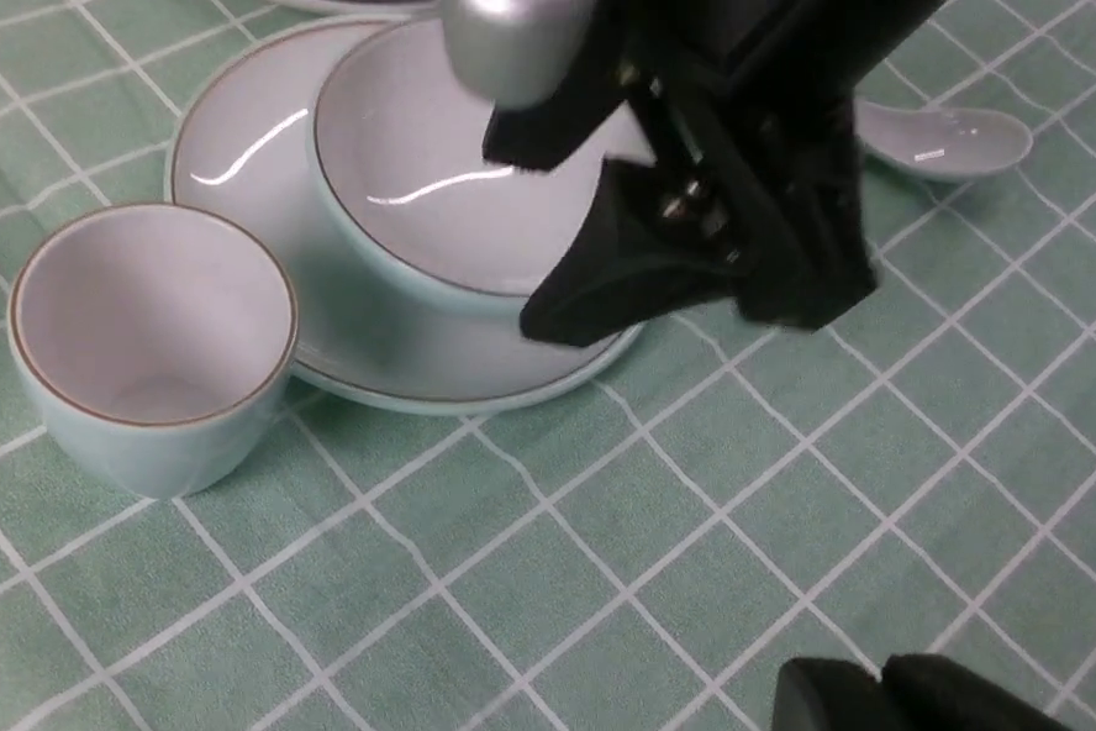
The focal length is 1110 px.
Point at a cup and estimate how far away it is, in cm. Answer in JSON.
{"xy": [153, 306], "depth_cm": 34.1}
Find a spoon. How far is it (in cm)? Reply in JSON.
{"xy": [949, 143], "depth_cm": 47.6}
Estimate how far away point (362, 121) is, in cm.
39.6
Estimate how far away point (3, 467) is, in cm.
33.9
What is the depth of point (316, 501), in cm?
35.3
